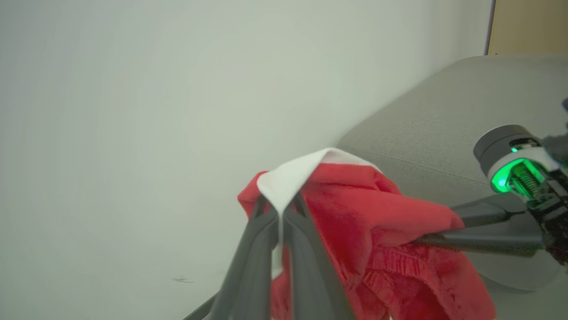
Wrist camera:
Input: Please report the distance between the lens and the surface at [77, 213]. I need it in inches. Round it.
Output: 15 inches
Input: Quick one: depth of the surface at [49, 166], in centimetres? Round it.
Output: 35 centimetres
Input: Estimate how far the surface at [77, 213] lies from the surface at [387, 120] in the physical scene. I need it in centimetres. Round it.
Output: 79 centimetres
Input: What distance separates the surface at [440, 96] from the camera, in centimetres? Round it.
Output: 70 centimetres
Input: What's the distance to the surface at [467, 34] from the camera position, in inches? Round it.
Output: 47 inches
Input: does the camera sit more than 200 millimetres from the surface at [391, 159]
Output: yes
